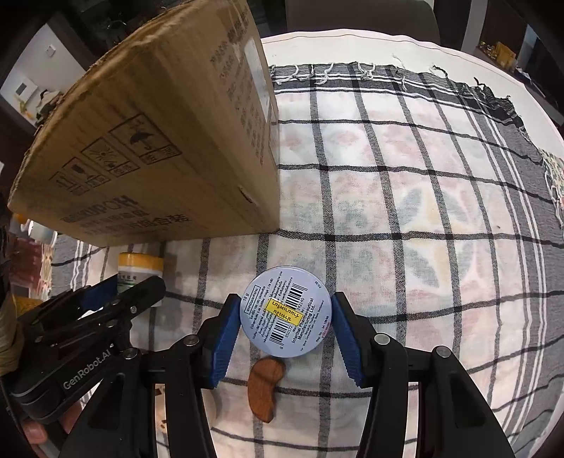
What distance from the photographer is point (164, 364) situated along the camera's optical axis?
2.54 inches

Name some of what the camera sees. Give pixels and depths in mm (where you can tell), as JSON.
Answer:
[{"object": "jar", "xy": [139, 266], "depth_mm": 136}, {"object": "white round table", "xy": [353, 42]}]

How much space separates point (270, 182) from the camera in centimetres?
13.7

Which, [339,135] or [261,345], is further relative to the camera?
[339,135]

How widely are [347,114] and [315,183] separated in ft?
0.309

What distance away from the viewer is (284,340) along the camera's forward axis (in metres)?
0.105

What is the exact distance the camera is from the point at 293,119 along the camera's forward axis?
0.198 m

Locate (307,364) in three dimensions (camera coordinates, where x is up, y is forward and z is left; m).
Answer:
(-0.087, 0.137, -0.016)

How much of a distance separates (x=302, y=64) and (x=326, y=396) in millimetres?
375

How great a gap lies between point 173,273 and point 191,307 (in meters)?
0.036

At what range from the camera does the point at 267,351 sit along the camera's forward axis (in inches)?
4.17

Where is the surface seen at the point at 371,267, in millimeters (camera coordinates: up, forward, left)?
(-18, 148, -62)

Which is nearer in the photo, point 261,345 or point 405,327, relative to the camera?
point 261,345

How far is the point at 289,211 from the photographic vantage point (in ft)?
0.558

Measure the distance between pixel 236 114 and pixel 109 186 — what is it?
7.0 centimetres

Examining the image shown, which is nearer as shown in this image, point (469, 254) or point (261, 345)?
point (261, 345)

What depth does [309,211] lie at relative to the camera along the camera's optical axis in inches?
6.59

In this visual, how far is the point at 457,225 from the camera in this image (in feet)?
0.465
